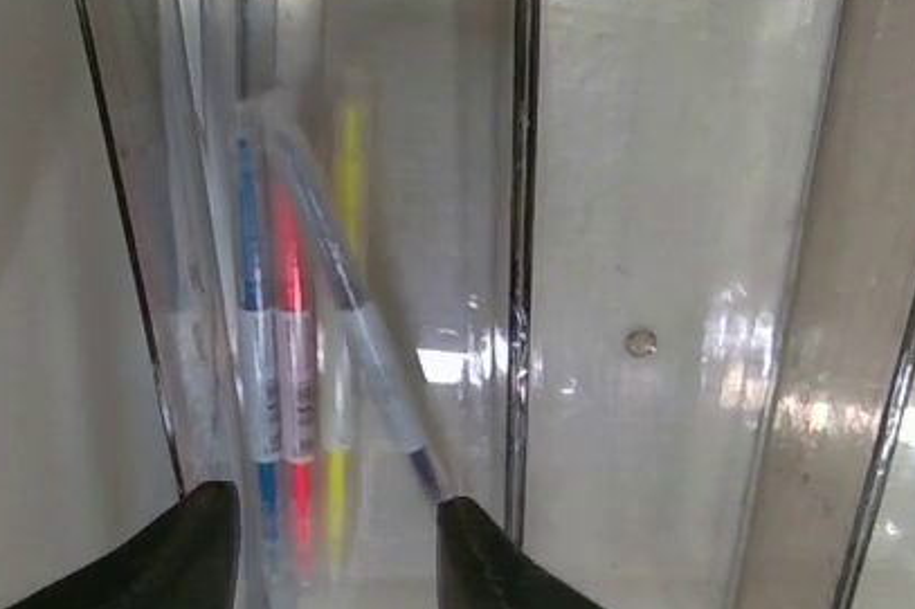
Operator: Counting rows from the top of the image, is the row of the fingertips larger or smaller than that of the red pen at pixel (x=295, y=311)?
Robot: Larger.
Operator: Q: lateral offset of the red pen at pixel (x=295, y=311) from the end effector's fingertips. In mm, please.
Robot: Left 15mm.
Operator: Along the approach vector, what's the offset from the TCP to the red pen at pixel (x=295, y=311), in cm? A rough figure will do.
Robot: 9cm.
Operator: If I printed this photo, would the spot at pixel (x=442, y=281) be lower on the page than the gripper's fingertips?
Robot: No.
